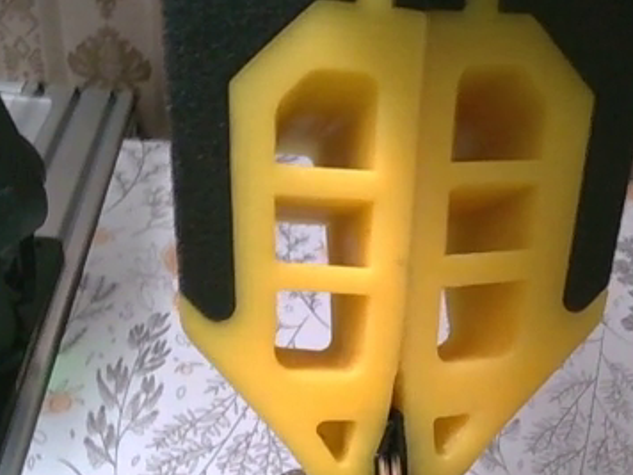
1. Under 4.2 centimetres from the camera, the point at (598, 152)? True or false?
false
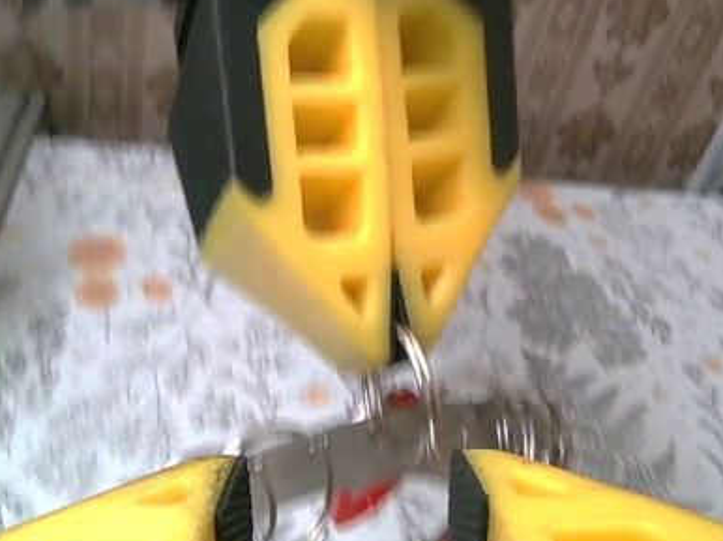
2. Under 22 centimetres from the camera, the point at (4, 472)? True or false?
false
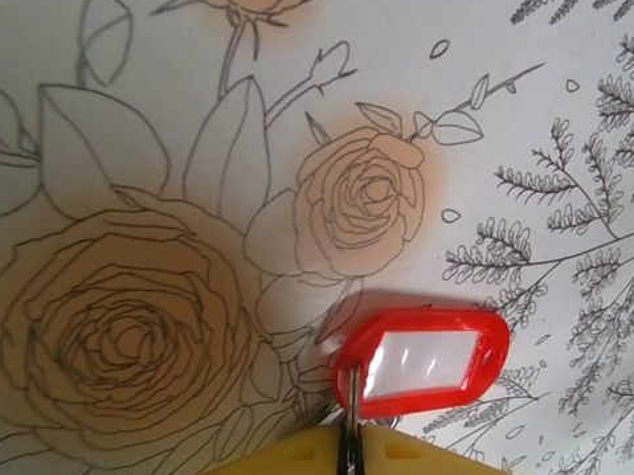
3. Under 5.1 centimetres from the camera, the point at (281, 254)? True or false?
false
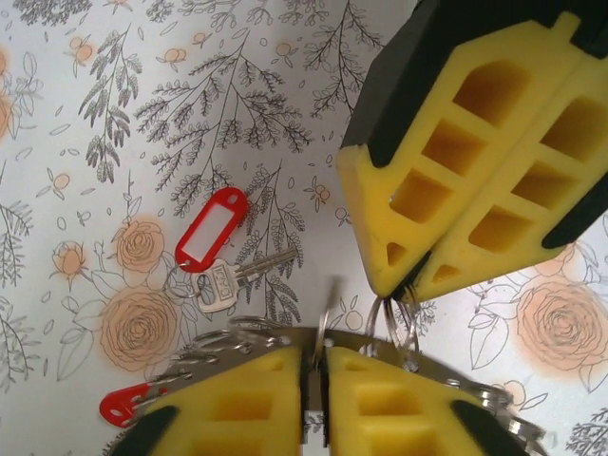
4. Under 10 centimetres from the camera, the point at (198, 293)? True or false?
false
